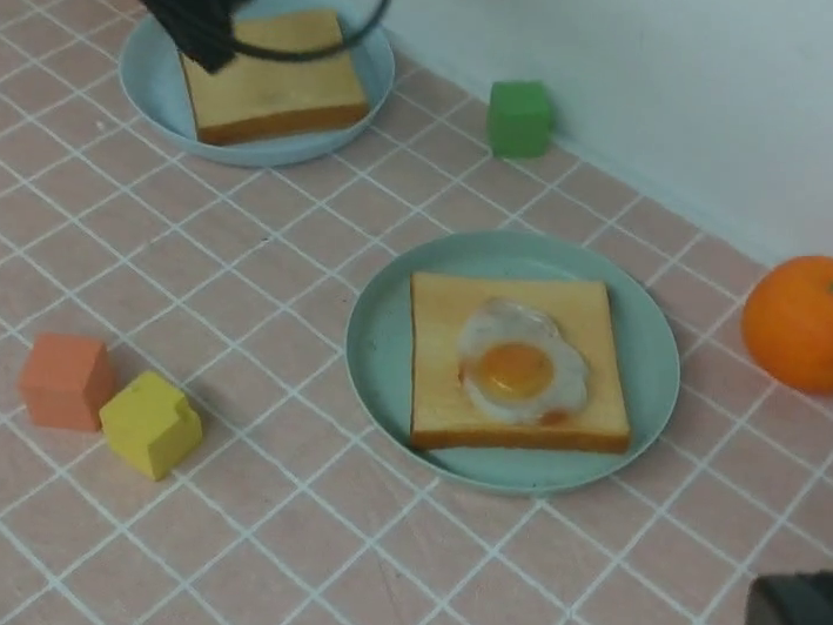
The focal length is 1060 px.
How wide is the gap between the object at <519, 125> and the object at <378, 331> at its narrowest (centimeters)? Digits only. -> 9.1
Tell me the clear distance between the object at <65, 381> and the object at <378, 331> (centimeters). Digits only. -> 12.7
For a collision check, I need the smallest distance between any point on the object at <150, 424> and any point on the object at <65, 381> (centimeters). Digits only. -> 1.4
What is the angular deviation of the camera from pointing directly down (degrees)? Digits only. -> 42
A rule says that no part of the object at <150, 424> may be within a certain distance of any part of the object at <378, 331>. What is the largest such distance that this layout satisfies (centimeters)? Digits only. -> 9.0
